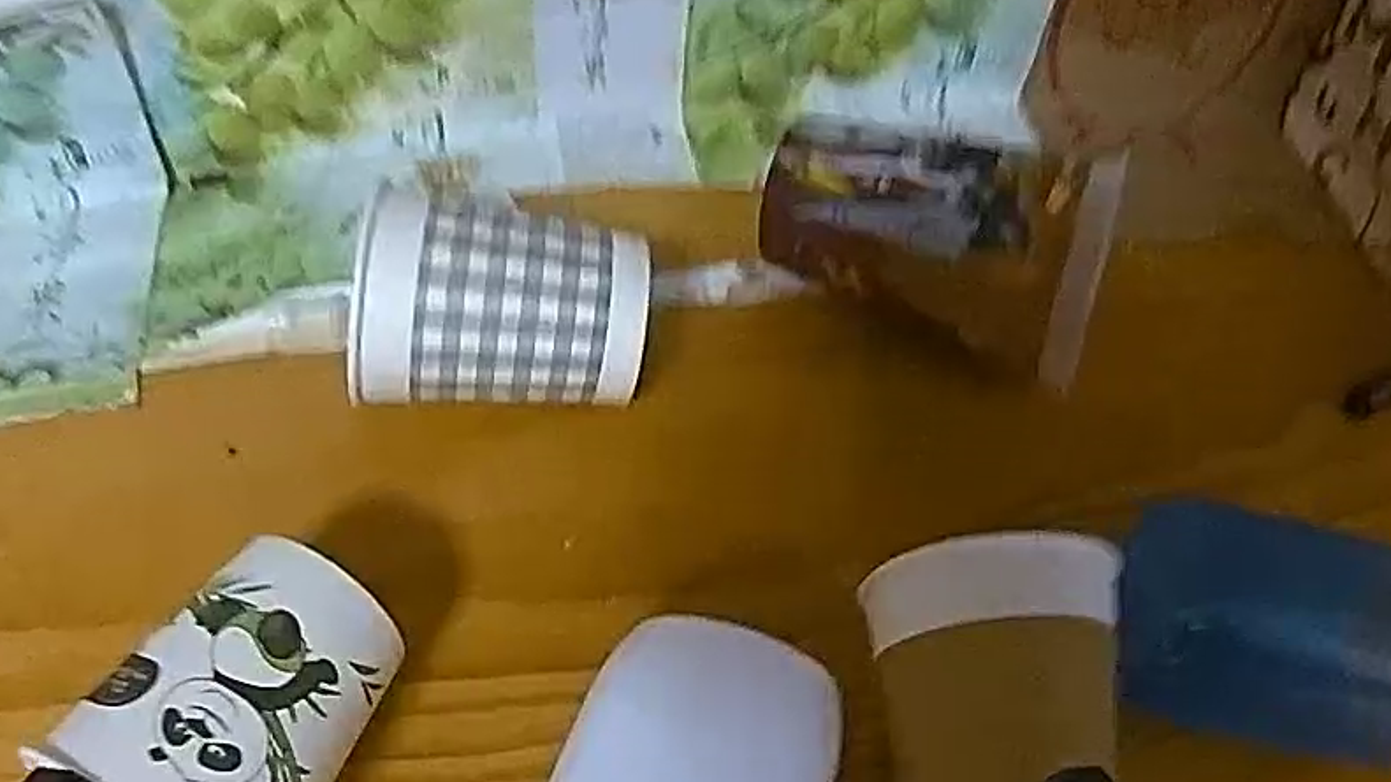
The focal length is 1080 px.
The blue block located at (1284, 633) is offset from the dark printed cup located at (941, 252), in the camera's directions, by 8 centimeters right, 11 centimeters down and 7 centimeters back.
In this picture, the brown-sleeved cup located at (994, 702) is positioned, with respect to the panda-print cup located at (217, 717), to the right.
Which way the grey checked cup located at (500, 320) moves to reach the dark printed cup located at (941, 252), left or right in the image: right.
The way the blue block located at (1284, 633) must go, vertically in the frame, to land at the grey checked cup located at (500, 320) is up.
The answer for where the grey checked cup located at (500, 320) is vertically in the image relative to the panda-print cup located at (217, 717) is up.
